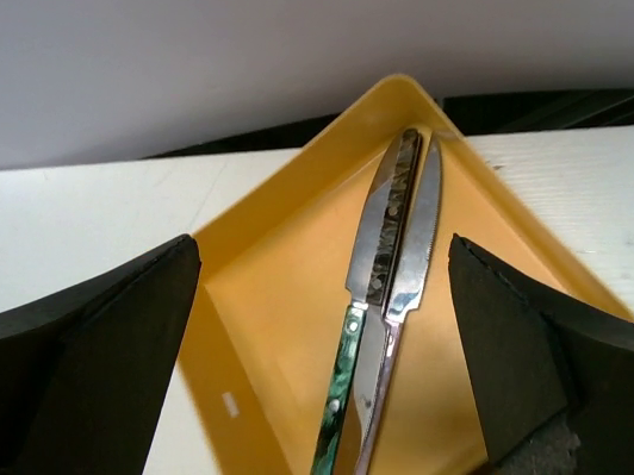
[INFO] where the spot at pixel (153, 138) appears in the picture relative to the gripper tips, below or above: above
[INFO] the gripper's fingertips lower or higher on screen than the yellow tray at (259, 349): higher
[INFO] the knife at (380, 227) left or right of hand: right
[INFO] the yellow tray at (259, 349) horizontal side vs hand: left
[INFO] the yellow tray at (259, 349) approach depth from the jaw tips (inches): 1.4
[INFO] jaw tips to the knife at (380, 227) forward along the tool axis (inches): 3.7
